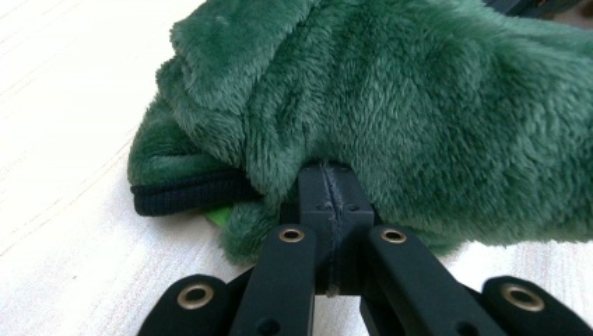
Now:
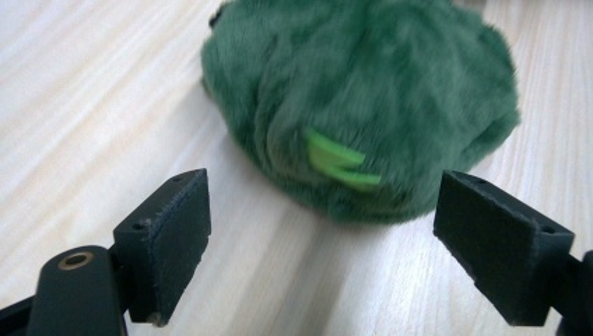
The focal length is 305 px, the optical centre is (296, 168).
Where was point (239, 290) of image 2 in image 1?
out of view
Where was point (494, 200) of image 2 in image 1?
on the gripper
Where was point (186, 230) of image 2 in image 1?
on the gripper
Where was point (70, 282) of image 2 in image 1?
on the gripper
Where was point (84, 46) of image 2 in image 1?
[42, 47]
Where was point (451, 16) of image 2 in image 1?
moved
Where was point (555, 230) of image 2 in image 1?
on the gripper
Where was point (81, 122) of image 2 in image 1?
[18, 158]
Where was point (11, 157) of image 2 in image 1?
out of view
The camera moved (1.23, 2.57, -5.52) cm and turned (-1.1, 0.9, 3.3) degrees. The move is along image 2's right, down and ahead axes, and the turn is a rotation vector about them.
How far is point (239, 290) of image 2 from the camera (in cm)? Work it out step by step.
Same point in image 1: out of view, so can't triangulate
Depth ≈ 13.9 cm
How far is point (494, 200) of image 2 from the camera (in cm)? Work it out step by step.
Same point in image 1: it moves with the camera, so can't triangulate
Depth ≈ 7.3 cm
